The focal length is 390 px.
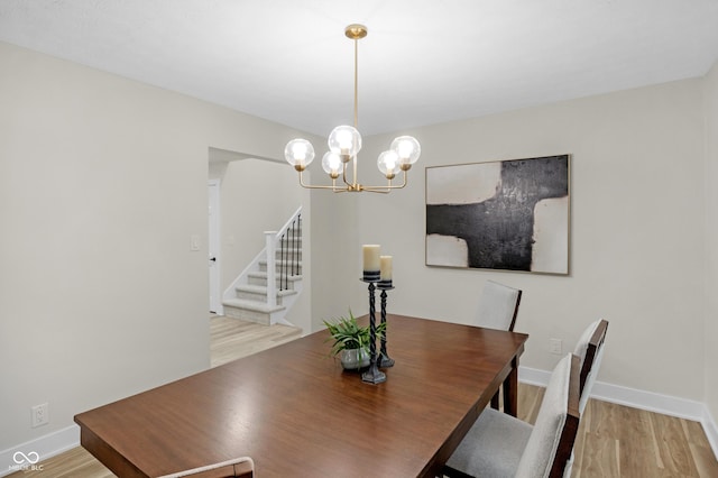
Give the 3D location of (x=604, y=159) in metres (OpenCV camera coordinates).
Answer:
(1.89, -0.61, 2.97)

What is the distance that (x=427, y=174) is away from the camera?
3805mm

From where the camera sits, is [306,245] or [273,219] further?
[273,219]

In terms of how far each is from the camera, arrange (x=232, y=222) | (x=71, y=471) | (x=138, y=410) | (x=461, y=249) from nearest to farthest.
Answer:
(x=138, y=410) < (x=71, y=471) < (x=461, y=249) < (x=232, y=222)

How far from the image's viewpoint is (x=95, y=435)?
1.15 meters

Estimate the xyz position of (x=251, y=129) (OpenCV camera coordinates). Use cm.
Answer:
(-97, -99, 349)

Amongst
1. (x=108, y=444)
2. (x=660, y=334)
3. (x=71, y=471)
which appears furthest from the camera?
(x=660, y=334)

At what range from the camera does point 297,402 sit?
1342mm

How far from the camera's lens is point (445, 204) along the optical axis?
12.1 ft

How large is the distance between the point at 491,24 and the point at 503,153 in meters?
1.61

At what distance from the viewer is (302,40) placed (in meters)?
2.13

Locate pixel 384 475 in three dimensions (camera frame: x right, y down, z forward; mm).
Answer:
(63, 588, 960)

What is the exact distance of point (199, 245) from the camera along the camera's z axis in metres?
3.10

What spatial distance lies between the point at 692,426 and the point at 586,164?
196 cm

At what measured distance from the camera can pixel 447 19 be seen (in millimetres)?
1910

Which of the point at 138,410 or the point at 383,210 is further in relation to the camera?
the point at 383,210

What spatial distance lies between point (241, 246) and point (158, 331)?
3.34m

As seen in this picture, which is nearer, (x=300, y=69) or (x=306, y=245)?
(x=300, y=69)

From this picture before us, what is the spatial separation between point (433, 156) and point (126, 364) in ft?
10.1

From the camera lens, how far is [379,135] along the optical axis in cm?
416

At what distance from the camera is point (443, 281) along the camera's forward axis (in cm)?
377

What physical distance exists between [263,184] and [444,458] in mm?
5846

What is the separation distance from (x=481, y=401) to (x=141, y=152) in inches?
104
